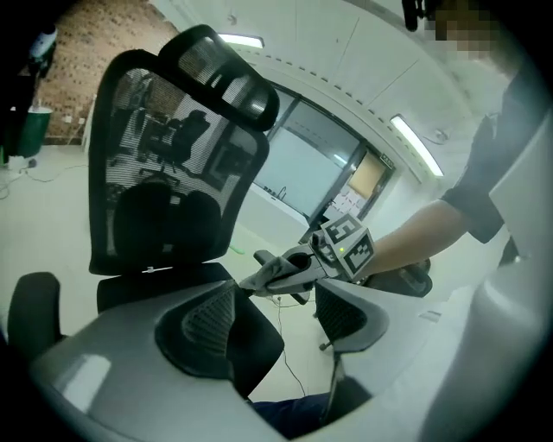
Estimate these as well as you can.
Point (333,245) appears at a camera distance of 186 mm.
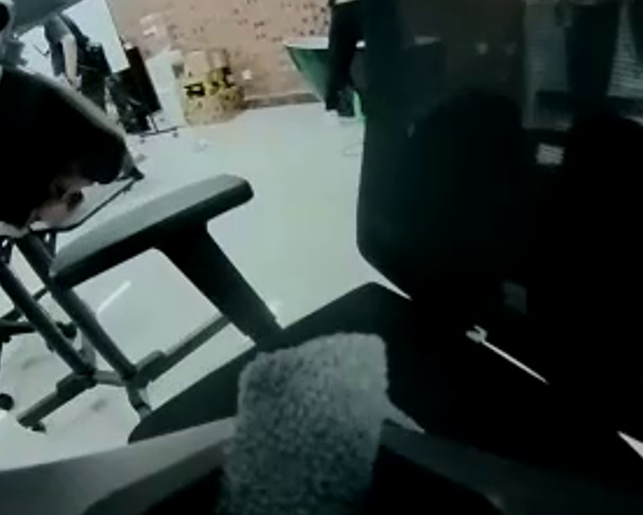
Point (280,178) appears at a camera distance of 2102 mm.
